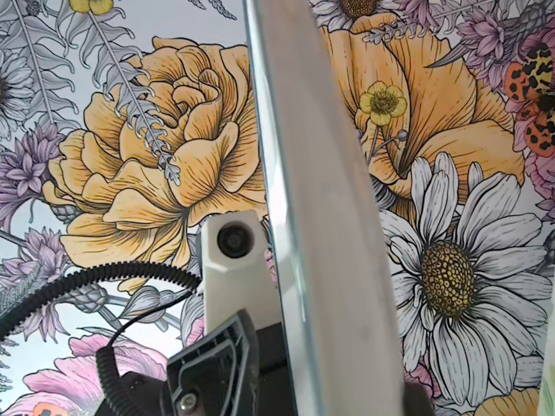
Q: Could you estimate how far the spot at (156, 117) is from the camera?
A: I'd estimate 25.2 inches.
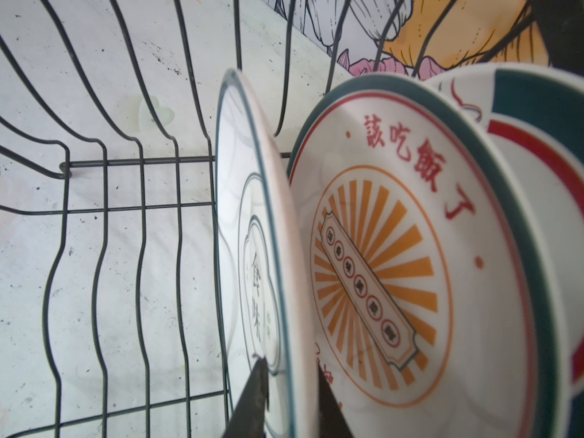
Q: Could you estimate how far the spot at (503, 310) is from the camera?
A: I'd estimate 2.4 inches.
